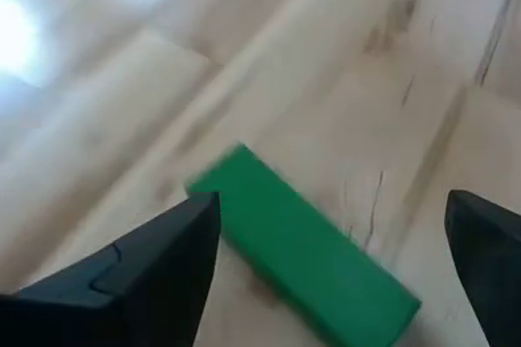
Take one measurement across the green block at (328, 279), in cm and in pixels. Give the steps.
Physical size ≈ 7.4 cm
Edges: (214, 165), (393, 344)
Size in pixels = √((393 - 214)² + (344 - 165)²) = 253 px
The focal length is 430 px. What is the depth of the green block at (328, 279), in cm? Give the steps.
Distance from the camera = focal length · physical size / size in pixels = 430 · 7.4 / 253 = 12.6 cm
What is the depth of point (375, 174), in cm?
15.4
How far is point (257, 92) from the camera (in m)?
0.174
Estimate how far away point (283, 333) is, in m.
0.124
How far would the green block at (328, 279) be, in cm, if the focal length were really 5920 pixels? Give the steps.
Distance from the camera = focal length · physical size / size in pixels = 5920 · 7.4 / 253 = 173.2 cm
